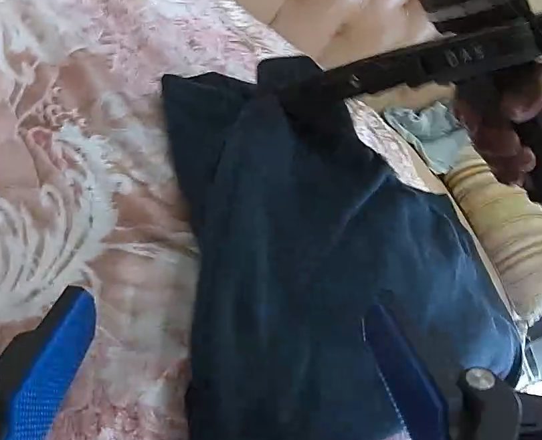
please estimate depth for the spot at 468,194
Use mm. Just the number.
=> 903
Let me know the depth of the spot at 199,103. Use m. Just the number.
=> 0.221
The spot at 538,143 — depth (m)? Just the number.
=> 0.224
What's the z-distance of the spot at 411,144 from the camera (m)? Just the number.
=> 0.937
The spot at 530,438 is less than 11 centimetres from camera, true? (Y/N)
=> Y
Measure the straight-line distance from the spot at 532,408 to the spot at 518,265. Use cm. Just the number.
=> 89.3
